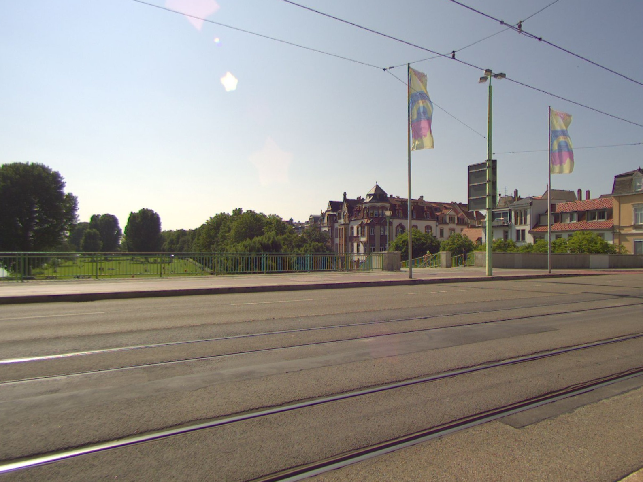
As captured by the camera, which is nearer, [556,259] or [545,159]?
[545,159]

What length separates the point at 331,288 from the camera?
47.9ft

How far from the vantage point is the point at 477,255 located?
94.4 feet

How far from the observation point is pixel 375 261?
26.0 metres

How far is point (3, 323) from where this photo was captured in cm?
794

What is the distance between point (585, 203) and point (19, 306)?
2488 inches

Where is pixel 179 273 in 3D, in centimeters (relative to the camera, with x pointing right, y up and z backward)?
(-634, -142, -1820)

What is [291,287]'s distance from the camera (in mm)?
15038

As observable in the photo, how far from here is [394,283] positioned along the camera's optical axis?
1694 cm

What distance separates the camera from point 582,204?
54.7 meters

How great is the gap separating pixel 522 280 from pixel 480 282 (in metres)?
2.70

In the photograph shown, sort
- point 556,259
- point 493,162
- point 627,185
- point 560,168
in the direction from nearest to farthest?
point 493,162 < point 560,168 < point 556,259 < point 627,185

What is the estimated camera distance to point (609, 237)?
48377 mm

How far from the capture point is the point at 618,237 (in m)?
47.3

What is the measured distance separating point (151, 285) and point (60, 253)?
215 inches

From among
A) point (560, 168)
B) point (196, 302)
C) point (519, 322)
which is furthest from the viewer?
point (560, 168)

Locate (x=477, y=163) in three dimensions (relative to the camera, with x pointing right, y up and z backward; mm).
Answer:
(8870, 4263, -22317)

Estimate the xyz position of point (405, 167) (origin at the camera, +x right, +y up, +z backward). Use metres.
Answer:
(3.99, 3.33, -18.74)

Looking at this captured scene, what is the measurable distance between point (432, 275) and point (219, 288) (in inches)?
395

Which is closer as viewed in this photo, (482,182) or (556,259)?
(482,182)

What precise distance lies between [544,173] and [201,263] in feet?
67.8

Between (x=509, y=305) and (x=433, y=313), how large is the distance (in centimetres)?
253

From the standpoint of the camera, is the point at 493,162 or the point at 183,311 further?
the point at 493,162
